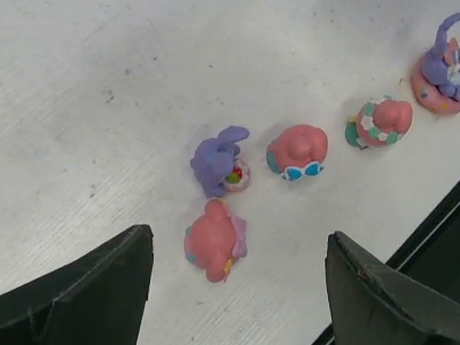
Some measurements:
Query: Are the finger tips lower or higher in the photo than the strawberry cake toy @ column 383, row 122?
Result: lower
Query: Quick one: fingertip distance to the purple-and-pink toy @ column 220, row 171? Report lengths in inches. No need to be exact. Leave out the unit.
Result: 6
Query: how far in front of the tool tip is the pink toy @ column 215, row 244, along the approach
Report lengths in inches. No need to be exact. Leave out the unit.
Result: 3
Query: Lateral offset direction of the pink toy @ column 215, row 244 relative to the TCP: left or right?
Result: left
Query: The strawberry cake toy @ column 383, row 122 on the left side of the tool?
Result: no
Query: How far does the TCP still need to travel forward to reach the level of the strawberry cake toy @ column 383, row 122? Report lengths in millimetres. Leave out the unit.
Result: 178
